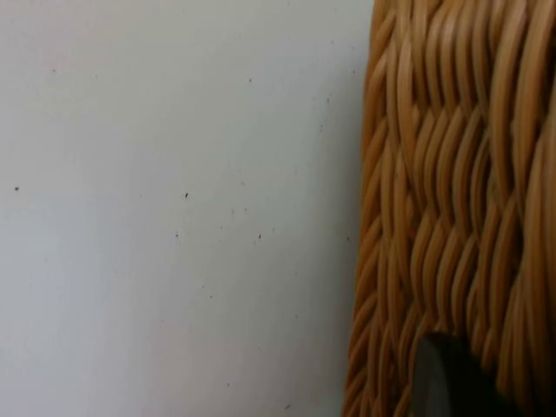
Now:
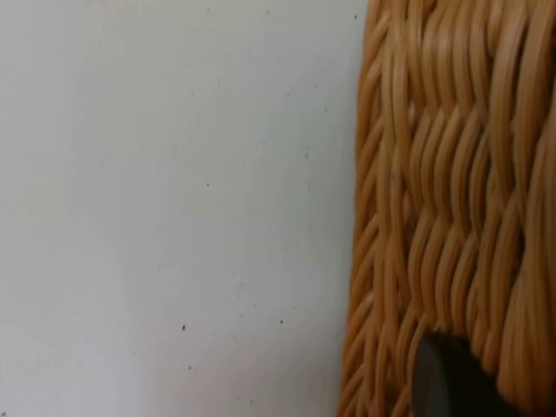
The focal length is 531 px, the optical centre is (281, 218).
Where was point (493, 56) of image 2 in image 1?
moved
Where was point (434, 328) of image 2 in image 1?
moved
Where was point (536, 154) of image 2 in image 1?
moved
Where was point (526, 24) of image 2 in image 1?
moved
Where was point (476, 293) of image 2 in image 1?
moved
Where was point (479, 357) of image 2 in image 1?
on the gripper
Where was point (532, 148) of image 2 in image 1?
moved
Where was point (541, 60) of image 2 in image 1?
moved
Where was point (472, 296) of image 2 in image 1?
moved
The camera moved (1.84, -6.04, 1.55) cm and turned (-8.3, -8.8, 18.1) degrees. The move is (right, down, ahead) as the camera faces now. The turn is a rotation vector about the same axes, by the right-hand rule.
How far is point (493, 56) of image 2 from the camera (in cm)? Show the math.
Same point in image 1: it moved, so can't triangulate
Estimated depth: about 10.7 cm
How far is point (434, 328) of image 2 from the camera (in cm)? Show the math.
Same point in image 1: it moved, so can't triangulate
Estimated depth: about 12.9 cm
